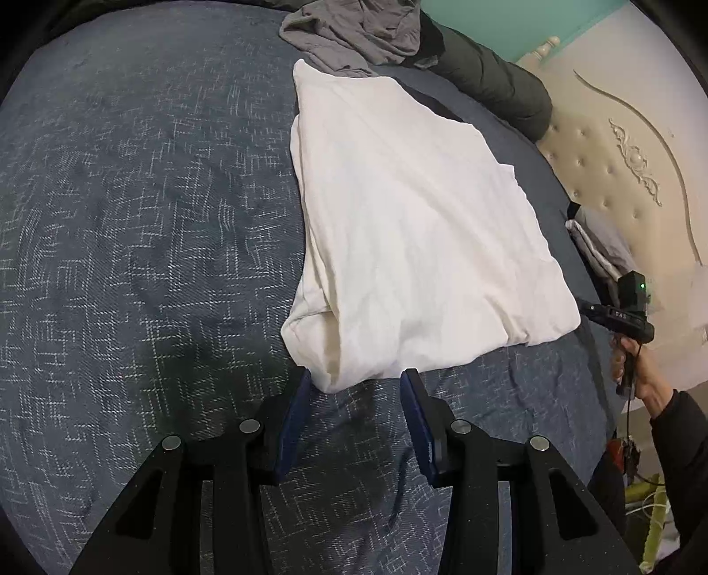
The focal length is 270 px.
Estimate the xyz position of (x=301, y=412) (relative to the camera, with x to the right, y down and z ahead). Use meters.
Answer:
(-0.019, 0.041, 0.094)

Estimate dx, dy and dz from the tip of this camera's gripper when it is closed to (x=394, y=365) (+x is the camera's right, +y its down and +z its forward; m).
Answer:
(0.024, 0.003, 0.025)

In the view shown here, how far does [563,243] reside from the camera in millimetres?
514

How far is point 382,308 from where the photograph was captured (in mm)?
160

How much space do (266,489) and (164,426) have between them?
0.182 ft

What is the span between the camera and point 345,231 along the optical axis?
0.563ft

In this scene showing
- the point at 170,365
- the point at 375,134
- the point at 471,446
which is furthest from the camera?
the point at 375,134

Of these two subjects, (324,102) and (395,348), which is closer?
(395,348)

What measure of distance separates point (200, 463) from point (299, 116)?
0.241m

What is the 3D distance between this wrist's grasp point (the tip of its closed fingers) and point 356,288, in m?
0.050

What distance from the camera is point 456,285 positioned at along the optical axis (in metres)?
0.215

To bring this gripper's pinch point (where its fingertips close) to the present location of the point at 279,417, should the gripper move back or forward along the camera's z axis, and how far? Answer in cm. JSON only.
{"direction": "back", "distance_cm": 5.0}

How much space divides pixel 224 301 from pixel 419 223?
16.5cm

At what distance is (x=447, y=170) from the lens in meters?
0.287

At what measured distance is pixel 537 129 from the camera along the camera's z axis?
748mm

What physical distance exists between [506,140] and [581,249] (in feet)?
1.315

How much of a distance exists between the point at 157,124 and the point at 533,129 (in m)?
1.207

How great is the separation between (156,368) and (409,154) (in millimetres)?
288

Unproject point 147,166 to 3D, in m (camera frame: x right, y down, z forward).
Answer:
(-0.131, -0.086, 0.120)

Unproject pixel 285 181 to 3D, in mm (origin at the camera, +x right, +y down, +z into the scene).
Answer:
(-47, -84, 172)

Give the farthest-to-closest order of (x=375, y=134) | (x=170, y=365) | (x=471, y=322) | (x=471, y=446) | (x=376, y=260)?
(x=375, y=134) → (x=471, y=322) → (x=376, y=260) → (x=170, y=365) → (x=471, y=446)

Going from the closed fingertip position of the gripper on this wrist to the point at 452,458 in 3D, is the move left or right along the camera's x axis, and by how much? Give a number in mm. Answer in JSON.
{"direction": "right", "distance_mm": 29}

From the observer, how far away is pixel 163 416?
93mm

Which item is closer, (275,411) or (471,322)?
(275,411)

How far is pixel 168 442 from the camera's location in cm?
6.1

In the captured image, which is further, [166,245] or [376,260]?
[376,260]

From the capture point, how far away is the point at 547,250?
376 mm
